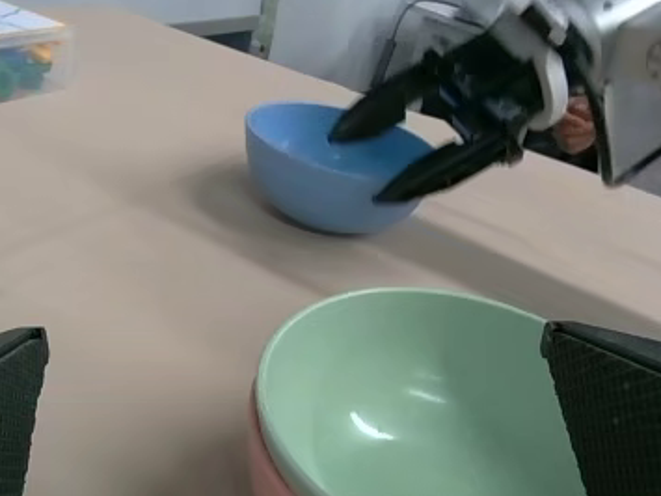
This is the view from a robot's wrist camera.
From this vantage point, how far off is the spot at pixel [583, 297] in metres?
Close to 0.500 m.
Is the spot at pixel [384, 107] located more distant from the camera compared to the spot at pixel [611, 30]? (yes/no)
yes
Depth to the spot at pixel [341, 153], please. In metres, please.
Roughly 0.542 m from the viewpoint.
